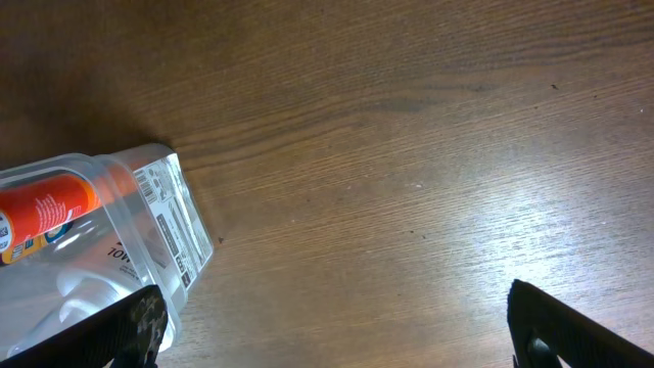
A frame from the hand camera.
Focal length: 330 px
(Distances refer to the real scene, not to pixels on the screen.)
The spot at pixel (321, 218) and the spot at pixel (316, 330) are 4.7 inches apart.
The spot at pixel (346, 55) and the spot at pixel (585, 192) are 8.6 inches apart.
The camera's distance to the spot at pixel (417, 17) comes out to 9.1 inches.
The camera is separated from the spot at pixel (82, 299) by 7.2 inches.
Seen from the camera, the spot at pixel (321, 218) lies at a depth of 11.1 inches.
